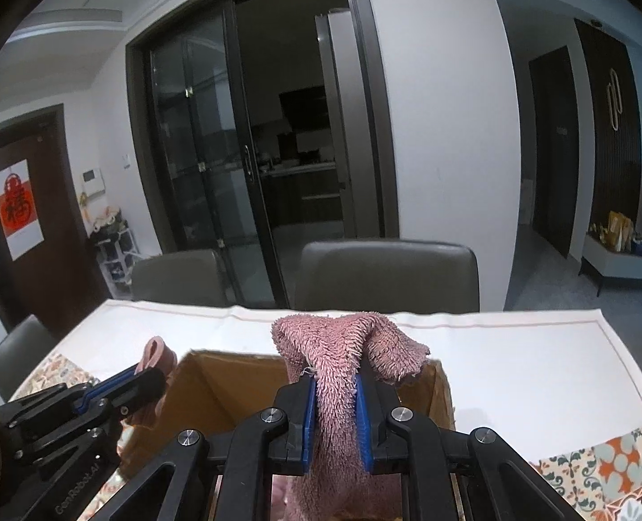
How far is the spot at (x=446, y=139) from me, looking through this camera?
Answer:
I'd estimate 39.7 in.
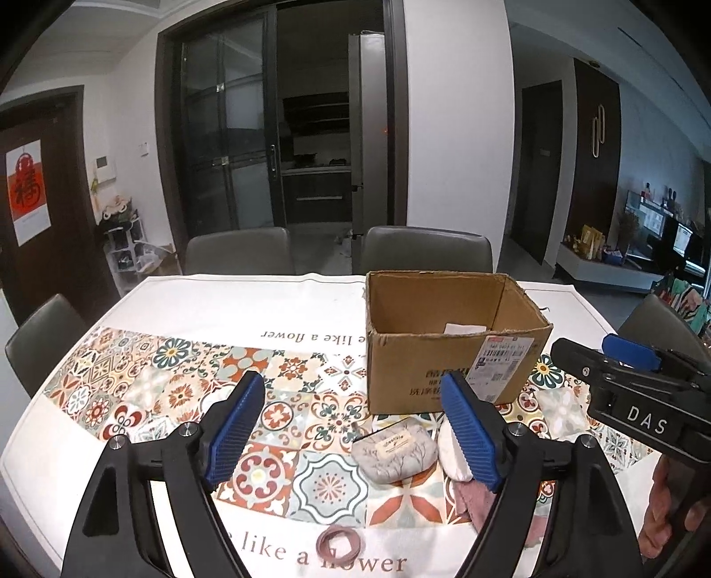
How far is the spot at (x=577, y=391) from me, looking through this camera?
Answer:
I'd estimate 13.6 in.
